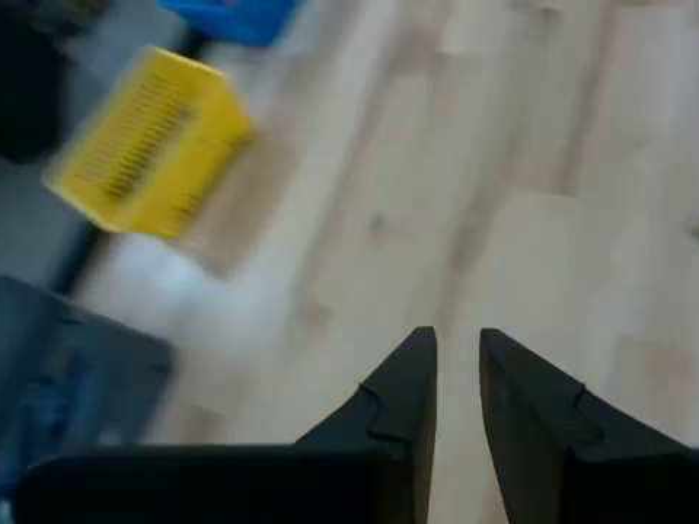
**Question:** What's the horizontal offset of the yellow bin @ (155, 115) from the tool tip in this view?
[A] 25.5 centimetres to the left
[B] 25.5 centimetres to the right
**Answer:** A

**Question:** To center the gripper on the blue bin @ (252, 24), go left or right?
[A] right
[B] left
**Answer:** B

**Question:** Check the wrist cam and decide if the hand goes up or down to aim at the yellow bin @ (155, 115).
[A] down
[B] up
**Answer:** B

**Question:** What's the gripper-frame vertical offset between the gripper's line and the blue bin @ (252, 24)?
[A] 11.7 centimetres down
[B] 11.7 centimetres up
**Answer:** B

